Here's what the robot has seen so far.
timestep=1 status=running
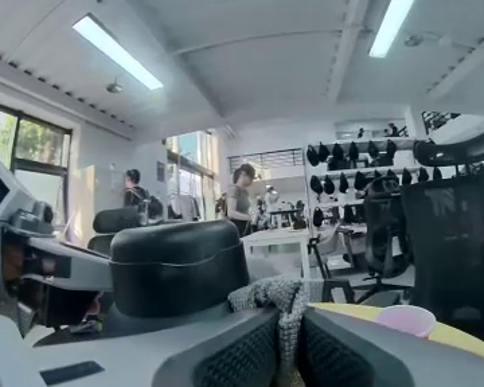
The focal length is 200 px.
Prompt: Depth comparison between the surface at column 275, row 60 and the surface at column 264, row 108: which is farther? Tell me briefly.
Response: That's the surface at column 264, row 108.

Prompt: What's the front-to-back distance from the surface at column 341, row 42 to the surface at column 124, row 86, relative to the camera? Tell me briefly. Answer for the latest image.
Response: It's 0.77 metres deeper.

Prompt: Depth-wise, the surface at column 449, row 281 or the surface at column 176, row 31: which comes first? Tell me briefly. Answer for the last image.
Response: It's the surface at column 449, row 281.

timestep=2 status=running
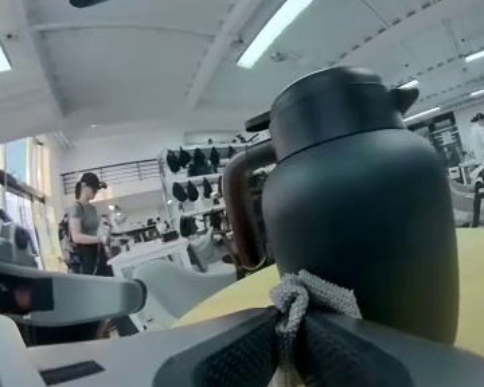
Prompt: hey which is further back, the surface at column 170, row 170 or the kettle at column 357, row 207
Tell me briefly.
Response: My answer is the surface at column 170, row 170.

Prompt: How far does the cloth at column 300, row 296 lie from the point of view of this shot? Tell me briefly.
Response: 0.09 metres or so.

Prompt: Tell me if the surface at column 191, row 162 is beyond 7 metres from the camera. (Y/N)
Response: N

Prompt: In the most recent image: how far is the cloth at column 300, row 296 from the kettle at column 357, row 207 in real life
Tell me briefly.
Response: 0.05 metres or so.

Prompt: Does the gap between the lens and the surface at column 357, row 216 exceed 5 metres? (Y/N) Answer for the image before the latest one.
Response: N

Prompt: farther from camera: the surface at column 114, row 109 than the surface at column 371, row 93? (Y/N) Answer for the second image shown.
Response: Y

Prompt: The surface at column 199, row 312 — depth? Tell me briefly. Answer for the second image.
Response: Around 0.32 metres.

